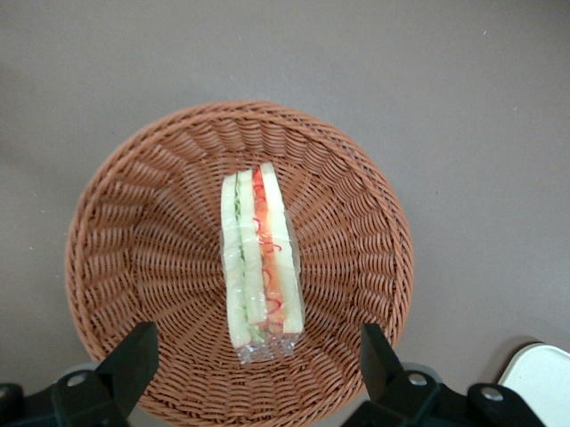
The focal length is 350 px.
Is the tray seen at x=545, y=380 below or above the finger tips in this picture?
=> below
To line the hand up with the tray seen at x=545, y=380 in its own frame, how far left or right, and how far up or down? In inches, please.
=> 11.5 inches to the right, 6.1 inches down
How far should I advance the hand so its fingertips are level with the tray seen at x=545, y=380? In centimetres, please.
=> 18.3 centimetres
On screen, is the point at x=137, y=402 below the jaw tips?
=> yes
